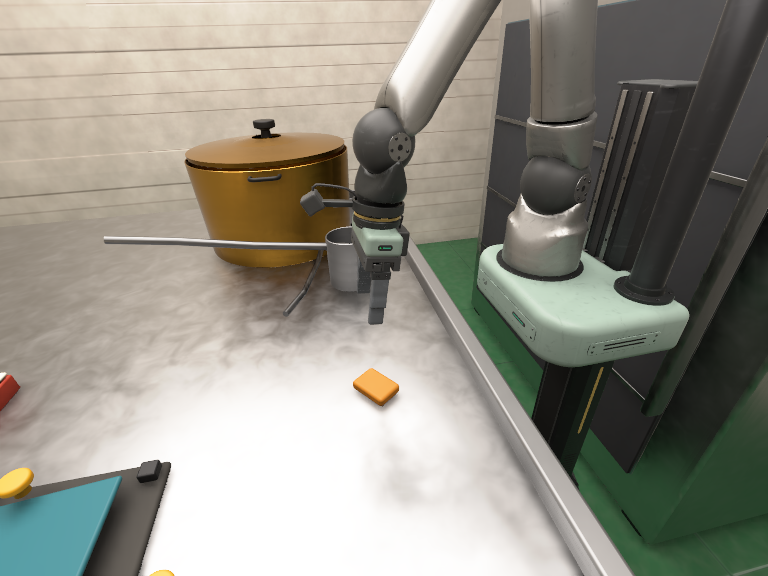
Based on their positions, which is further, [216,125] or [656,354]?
[216,125]

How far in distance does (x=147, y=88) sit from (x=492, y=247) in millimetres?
2474

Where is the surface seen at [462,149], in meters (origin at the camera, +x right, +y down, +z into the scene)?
(0.593, -1.047, 2.847)

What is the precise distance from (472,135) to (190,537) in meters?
2.897

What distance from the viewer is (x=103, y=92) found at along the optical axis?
2.241m

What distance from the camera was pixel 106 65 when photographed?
218.1 cm

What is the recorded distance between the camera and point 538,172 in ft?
2.110

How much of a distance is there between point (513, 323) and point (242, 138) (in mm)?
950

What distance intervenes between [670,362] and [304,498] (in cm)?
84.4

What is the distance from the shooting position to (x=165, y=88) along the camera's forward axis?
2291 mm

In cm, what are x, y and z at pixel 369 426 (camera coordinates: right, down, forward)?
(-2.3, 21.8, 59.3)

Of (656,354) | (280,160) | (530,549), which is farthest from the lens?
(656,354)

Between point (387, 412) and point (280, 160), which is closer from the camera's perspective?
point (387, 412)

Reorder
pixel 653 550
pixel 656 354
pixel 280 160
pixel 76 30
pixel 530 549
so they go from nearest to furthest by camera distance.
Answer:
pixel 530 549 < pixel 280 160 < pixel 656 354 < pixel 653 550 < pixel 76 30

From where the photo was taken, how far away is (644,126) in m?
0.627

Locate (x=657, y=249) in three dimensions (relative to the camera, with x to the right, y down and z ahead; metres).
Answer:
(0.430, -0.061, 0.593)

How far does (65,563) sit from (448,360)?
0.581 meters

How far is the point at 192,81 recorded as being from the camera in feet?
7.548

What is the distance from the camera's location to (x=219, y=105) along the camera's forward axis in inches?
94.16

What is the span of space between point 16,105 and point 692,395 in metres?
3.447

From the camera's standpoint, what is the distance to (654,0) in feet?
2.939

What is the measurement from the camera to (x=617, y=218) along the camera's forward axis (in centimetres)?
70.9

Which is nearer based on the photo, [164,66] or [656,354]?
[656,354]
